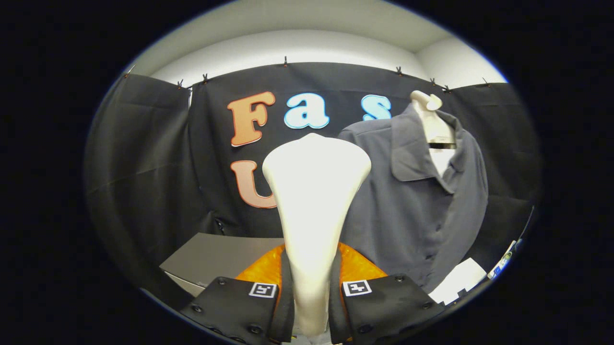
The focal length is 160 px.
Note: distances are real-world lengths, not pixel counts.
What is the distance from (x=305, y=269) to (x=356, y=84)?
3.475ft

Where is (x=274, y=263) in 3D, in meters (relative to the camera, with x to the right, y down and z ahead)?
(-0.026, 0.070, 0.095)

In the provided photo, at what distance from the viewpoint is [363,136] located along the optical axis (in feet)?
0.84

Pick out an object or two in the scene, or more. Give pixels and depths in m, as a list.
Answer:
- pale cream mannequin torso (431,120): 0.248 m
- grey collared button-front shirt (422,206): 0.243 m

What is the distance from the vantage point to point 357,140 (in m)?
0.26

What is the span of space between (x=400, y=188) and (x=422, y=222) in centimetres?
10.6

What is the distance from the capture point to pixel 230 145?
84.6cm

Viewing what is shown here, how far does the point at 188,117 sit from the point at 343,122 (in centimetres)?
107.6

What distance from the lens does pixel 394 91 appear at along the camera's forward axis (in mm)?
791

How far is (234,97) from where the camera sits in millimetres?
778

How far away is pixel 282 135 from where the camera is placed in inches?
33.12

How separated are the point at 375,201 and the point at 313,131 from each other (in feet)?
2.27

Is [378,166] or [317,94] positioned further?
[317,94]

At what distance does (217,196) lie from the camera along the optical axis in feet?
3.01

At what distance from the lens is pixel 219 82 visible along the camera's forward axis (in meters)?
0.75

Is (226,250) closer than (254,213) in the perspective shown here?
Yes

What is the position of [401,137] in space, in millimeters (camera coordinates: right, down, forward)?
(162, -85, 241)
